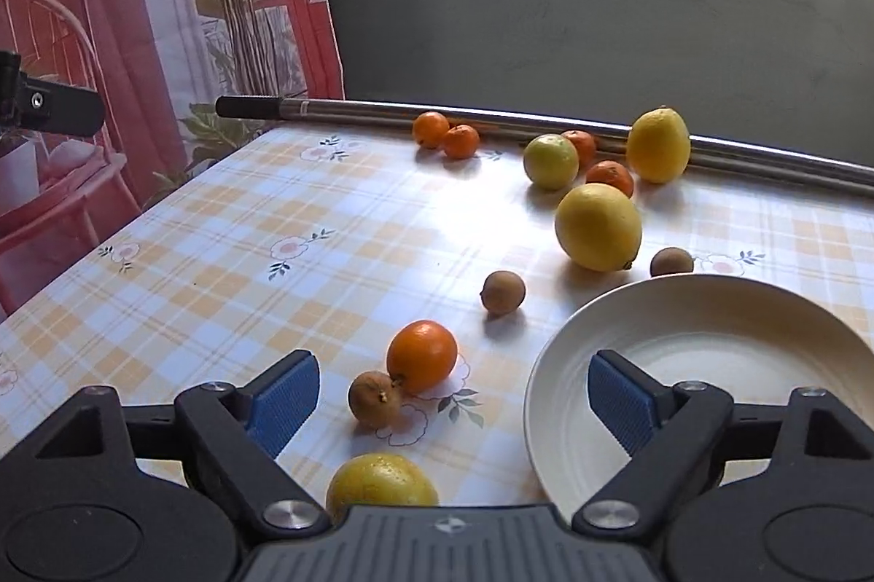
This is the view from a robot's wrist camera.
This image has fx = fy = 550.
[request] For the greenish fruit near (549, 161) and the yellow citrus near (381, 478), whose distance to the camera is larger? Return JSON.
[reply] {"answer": "greenish fruit"}
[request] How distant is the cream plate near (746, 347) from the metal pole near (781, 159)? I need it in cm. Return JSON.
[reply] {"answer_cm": 24}
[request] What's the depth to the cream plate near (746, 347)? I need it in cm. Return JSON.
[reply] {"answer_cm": 28}
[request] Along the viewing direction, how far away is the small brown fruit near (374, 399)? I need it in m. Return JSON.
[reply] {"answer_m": 0.26}
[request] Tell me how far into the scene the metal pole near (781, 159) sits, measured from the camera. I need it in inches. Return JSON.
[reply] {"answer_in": 17}
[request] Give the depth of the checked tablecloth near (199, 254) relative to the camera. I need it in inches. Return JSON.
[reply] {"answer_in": 16}
